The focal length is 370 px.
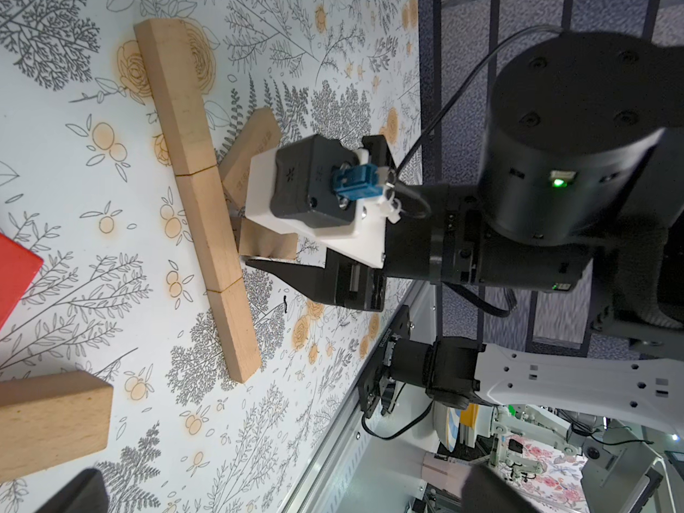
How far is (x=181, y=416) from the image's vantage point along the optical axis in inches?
9.01

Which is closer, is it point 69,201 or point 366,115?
point 69,201

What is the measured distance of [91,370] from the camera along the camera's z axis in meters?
0.172

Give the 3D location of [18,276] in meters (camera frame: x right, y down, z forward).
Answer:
(-0.121, 0.007, 0.118)

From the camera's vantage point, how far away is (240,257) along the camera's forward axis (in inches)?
10.29

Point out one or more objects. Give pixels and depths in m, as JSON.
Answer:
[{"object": "blue plug", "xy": [350, 184], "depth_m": 0.158}, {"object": "green light", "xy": [560, 182], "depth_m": 0.162}, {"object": "white bracket", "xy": [361, 227], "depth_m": 0.188}]

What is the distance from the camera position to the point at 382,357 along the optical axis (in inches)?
22.38

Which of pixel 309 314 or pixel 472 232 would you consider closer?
pixel 472 232

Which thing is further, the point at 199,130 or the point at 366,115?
the point at 366,115

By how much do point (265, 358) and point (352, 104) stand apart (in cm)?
27.8

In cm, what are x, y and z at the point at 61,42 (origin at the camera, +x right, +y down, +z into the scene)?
(-12.8, -9.2, 15.2)

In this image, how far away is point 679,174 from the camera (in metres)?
0.160

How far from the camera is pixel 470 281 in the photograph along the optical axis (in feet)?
0.769

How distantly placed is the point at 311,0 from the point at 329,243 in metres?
0.253

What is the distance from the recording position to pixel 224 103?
0.814ft

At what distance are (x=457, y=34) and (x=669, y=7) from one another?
0.830 feet

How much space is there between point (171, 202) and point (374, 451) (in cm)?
51.7

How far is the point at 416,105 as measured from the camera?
25.00 inches
